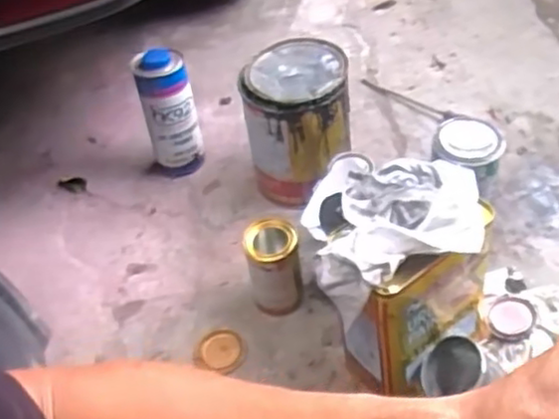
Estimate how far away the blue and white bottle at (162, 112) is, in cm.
112.3
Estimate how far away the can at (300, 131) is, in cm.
107.2
